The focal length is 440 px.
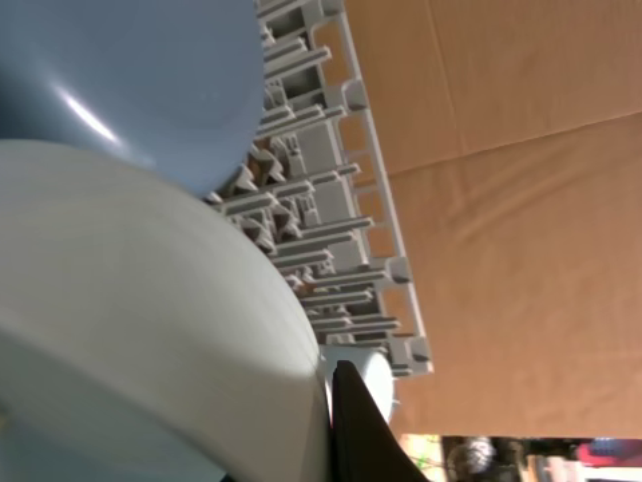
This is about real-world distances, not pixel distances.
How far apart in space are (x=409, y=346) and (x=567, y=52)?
0.356m

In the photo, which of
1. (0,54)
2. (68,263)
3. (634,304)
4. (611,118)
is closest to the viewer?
(68,263)

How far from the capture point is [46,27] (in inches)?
5.84

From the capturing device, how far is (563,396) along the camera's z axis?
583 millimetres

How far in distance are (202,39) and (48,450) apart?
7.37 inches

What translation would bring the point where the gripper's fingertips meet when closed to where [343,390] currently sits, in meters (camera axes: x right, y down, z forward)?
(0.004, -0.008, -0.017)

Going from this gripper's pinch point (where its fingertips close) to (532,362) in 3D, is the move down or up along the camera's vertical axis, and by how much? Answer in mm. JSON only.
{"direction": "down", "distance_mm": 130}

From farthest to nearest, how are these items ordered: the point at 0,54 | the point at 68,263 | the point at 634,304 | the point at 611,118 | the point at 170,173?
the point at 634,304
the point at 611,118
the point at 170,173
the point at 0,54
the point at 68,263

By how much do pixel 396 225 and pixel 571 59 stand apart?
0.254 metres

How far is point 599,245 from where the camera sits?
501mm

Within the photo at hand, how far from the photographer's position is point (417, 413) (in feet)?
2.283

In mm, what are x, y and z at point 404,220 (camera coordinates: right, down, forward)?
(114, -28, 593)

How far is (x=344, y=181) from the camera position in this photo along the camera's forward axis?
1.529 ft

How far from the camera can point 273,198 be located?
328 millimetres

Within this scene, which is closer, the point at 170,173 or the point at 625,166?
the point at 170,173

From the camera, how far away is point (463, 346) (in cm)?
62.1

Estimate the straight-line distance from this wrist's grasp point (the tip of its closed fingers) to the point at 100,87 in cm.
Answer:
14.4

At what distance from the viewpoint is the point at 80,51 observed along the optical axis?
0.158m

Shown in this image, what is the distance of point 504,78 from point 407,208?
19.5 centimetres

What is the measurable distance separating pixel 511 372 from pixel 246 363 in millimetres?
625

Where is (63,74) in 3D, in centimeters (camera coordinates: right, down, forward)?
(-9.2, -6.0, 15.4)

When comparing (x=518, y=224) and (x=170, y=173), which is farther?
(x=518, y=224)

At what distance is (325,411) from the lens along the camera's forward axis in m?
0.073

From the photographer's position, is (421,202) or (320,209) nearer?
(320,209)

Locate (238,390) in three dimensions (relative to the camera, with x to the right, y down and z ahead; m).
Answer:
(-0.012, 0.022, 0.065)

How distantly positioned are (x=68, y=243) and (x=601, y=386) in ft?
2.169

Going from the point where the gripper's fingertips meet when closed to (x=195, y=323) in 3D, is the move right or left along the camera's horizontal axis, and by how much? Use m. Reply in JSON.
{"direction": "left", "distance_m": 0.020}
